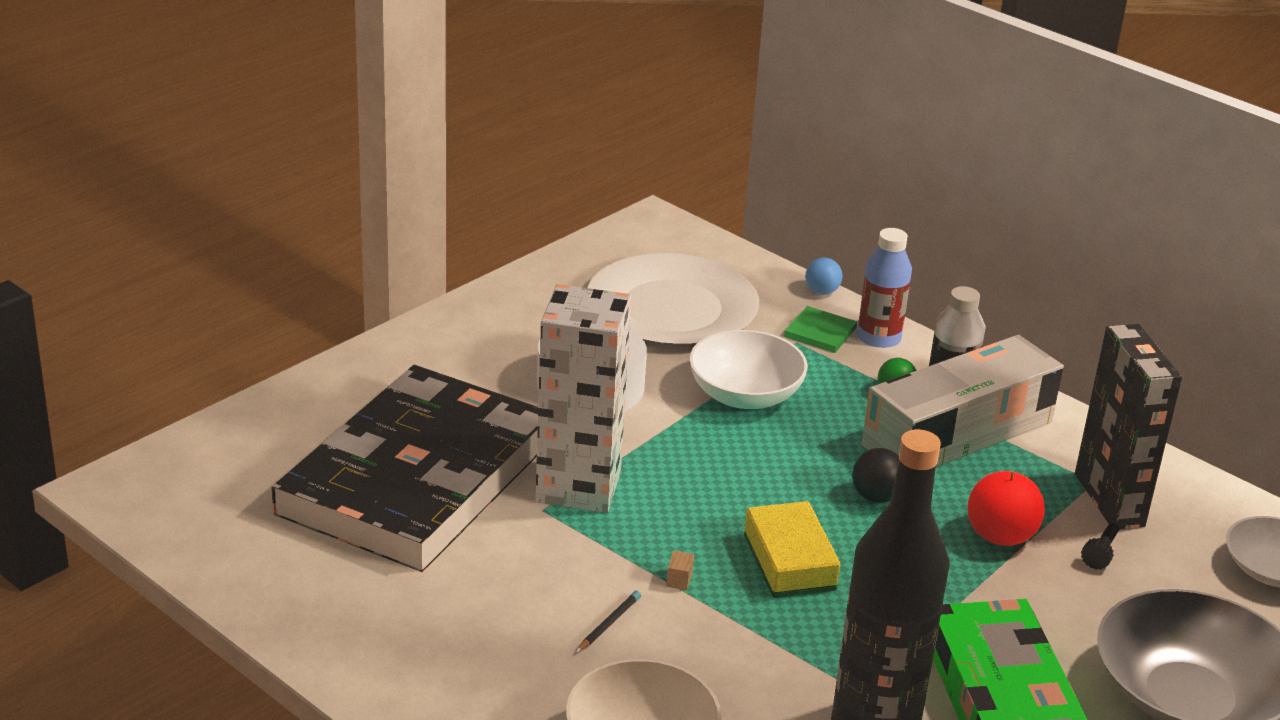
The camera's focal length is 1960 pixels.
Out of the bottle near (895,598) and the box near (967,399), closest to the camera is the bottle.
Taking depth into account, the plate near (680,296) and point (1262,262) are 0.64 m apart.
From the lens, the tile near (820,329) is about 2.19 m away.
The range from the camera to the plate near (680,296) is 2.24 m.
